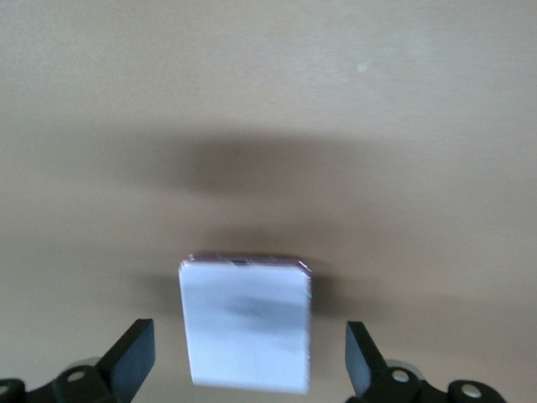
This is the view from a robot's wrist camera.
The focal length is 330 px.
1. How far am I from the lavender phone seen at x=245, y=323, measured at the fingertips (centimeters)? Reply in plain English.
The lavender phone seen at x=245, y=323 is 2.2 centimetres away.
